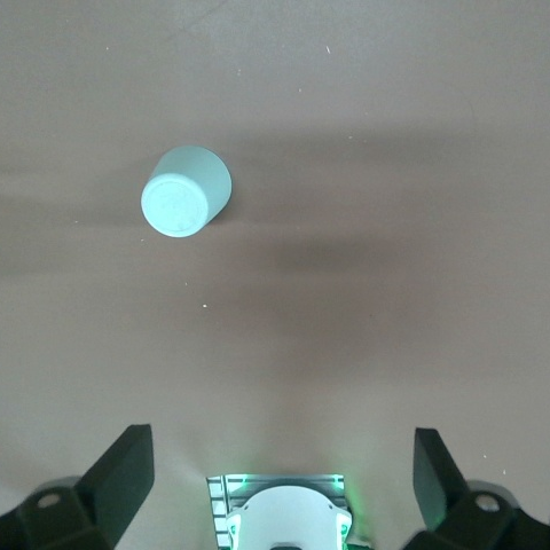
How far to go forward till I'm level with the light blue tumbler? Tell me briefly.
Estimated 0.216 m.

The gripper needs to line up with the light blue tumbler; what side-to-side move does that take? Tell me briefly.
Probably 0.093 m to the left.

Which way in the onboard image, up or down, gets the tool pointing at the light blue tumbler? Tell me briefly.
Up in the wrist-cam view.

